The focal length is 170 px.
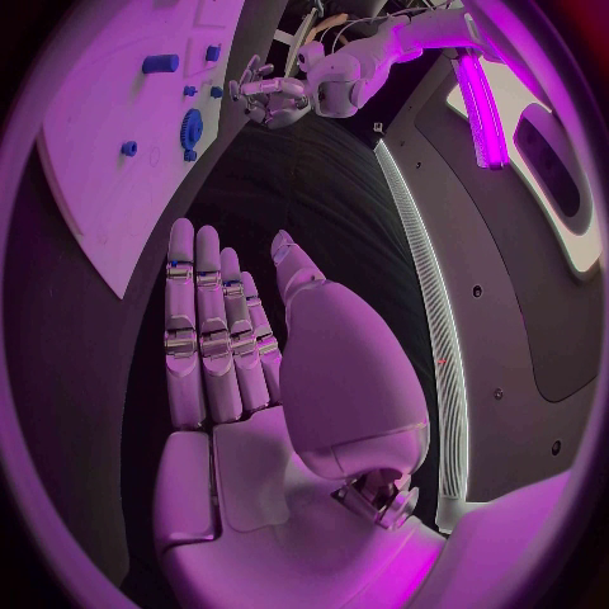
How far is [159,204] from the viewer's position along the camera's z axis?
21.5cm

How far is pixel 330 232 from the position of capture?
1027 mm

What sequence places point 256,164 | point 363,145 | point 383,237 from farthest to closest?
point 363,145 → point 383,237 → point 256,164

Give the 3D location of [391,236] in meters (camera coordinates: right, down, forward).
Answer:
(0.858, -0.502, 1.414)

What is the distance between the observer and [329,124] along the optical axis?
6.268 feet

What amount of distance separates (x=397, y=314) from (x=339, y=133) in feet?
7.004

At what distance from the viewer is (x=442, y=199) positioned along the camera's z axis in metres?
1.257

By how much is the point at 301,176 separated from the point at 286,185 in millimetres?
191

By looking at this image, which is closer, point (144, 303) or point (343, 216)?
point (144, 303)

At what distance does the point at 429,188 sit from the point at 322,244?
1.574 m

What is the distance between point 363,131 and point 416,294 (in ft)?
8.304

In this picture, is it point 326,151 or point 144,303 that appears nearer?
point 144,303

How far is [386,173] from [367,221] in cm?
148.2

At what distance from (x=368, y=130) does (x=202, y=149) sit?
127.80 inches

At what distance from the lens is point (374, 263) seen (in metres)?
1.139

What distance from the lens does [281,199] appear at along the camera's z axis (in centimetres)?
93.2

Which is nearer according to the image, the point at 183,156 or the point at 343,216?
the point at 183,156

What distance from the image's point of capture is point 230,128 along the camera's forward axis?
0.417 meters

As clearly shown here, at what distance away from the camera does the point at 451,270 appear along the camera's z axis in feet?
3.655

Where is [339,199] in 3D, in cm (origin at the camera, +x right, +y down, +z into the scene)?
(31.3, -64.4, 121.3)

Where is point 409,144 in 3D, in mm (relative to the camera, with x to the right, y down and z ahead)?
(1572, -1828, 1737)

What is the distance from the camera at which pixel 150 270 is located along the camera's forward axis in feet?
0.817

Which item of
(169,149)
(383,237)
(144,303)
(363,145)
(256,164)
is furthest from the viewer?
(363,145)
